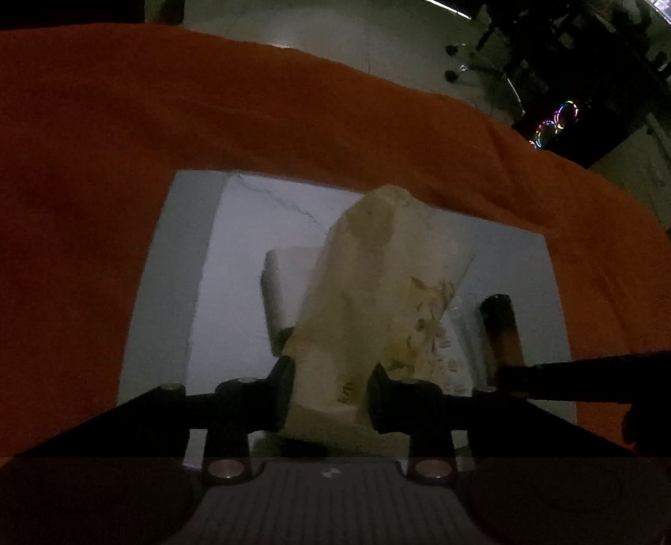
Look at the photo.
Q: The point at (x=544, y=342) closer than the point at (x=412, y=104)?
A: yes
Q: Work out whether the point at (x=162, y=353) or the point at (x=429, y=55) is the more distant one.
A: point at (x=429, y=55)
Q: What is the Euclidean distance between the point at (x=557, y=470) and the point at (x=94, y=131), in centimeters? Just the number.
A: 40.0
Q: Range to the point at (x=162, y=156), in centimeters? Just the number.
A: 28.1
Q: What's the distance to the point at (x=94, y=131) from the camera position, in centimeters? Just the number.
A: 26.8
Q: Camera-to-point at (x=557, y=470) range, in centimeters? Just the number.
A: 5.2
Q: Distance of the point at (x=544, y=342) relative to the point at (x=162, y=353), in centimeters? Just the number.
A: 33.4
